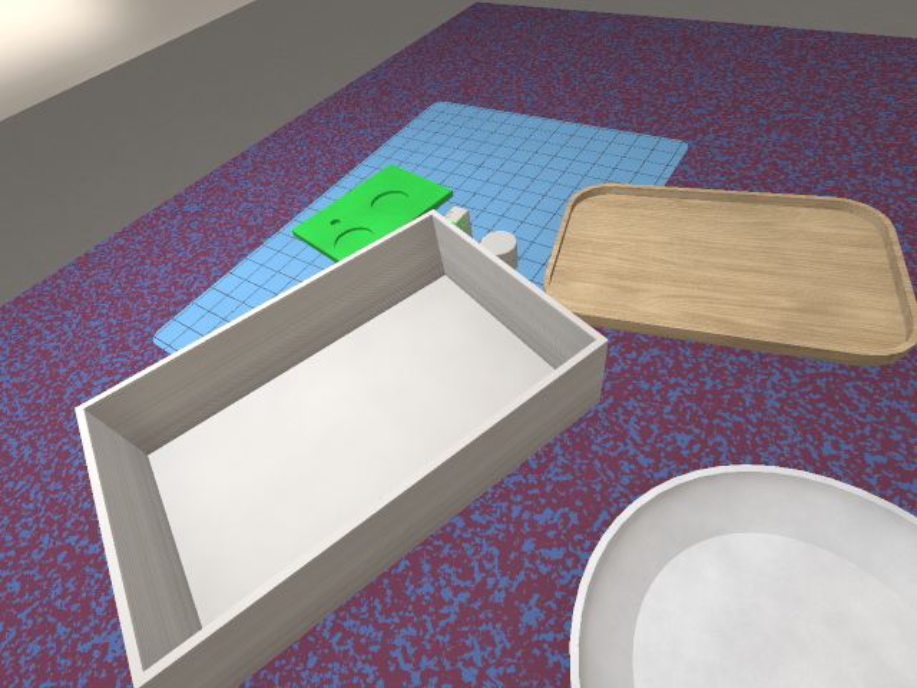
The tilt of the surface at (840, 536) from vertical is 59 degrees.
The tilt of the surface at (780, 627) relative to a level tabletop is 0 degrees.
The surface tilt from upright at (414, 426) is 90 degrees.
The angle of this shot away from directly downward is 40 degrees.
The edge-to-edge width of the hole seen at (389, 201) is 0.04 meters.
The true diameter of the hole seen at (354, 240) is 0.04 meters.
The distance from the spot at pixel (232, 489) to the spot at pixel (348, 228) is 0.30 meters.
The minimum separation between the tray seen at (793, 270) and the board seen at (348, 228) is 0.13 meters.
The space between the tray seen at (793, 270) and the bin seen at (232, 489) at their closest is 0.04 meters.
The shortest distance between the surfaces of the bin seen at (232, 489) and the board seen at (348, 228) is 0.07 meters.
